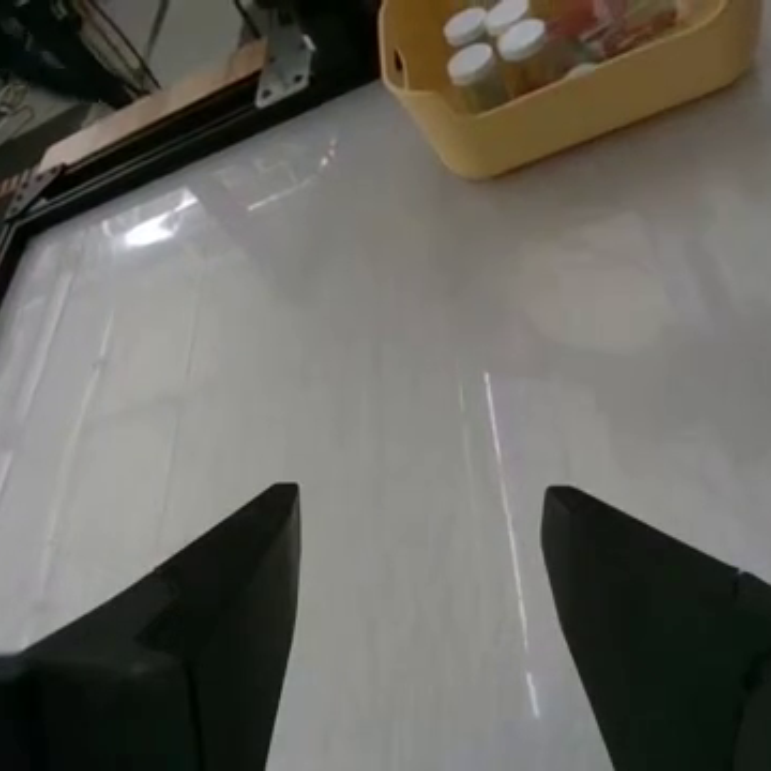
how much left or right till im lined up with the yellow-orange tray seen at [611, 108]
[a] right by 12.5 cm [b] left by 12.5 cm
a
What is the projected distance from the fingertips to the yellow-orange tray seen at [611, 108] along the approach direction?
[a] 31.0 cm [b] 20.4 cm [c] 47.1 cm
a
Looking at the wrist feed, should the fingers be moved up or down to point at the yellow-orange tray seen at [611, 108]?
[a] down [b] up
b
